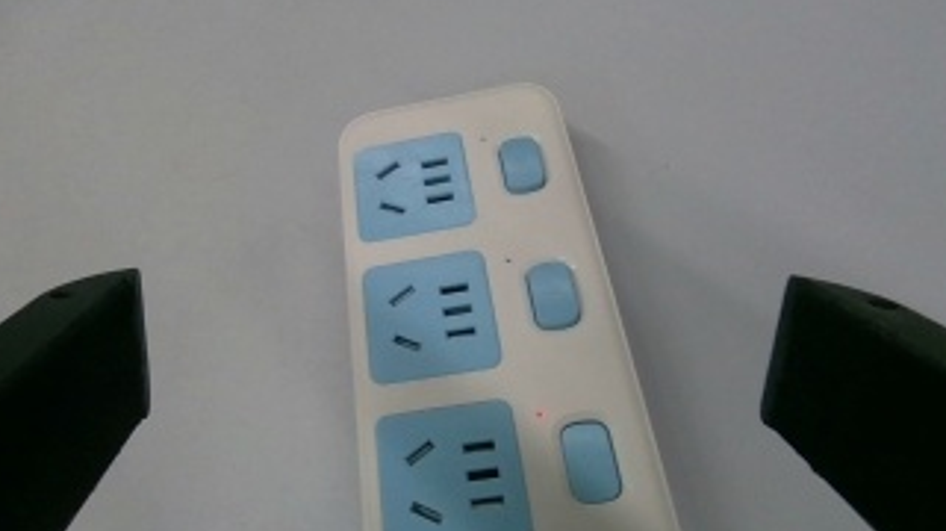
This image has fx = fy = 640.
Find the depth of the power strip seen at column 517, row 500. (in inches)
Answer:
~5.7 inches.
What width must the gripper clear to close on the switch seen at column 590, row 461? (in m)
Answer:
~0.011 meters.
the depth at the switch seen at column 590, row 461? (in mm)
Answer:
~146 millimeters.
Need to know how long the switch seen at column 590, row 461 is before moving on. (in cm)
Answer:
~1.8 centimeters.
